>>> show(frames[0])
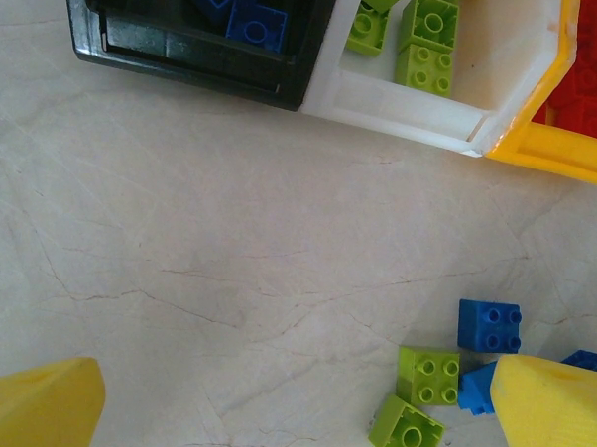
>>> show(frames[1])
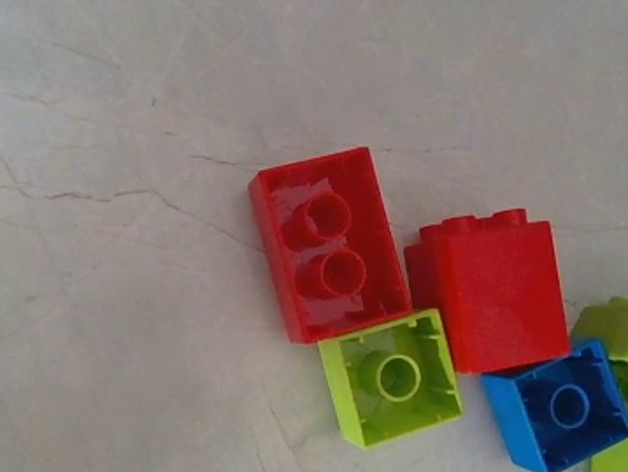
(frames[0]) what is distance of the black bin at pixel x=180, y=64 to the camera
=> 20.3 centimetres
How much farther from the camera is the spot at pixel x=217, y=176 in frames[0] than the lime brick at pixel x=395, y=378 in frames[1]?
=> 4.1 centimetres
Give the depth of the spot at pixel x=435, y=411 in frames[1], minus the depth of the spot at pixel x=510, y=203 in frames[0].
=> -9.1 centimetres
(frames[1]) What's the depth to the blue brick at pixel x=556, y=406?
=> 20.6 centimetres
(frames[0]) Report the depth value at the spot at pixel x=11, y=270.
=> 20.4 centimetres
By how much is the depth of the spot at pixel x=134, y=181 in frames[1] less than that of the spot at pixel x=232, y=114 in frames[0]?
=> 4.3 centimetres
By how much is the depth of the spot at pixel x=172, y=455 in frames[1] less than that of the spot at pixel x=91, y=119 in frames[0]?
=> 3.1 centimetres
